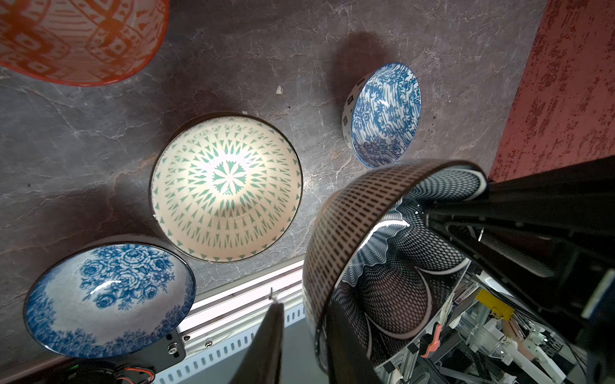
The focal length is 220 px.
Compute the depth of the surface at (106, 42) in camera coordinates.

About 16.3 centimeters.

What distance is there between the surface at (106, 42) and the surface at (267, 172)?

About 15.4 centimeters.

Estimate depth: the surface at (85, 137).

About 18.6 centimeters.

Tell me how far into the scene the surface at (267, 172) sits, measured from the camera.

About 22.1 centimeters.

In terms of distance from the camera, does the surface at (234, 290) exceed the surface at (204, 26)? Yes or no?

Yes.

